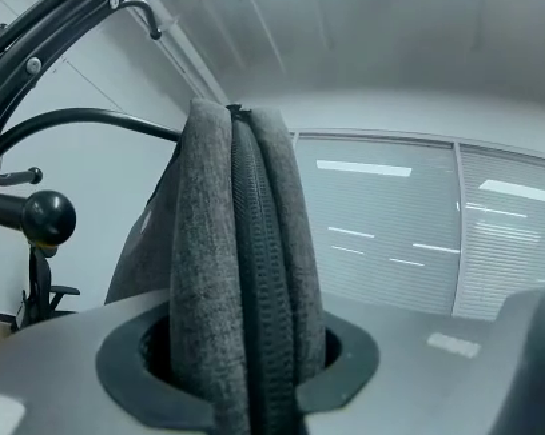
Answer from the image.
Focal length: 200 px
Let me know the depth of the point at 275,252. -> 76 mm.
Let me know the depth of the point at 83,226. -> 1116 mm.
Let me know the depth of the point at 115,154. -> 1267 mm.
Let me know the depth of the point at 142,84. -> 1332 mm.
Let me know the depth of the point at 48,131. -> 767 mm.
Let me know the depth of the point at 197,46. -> 1533 mm.
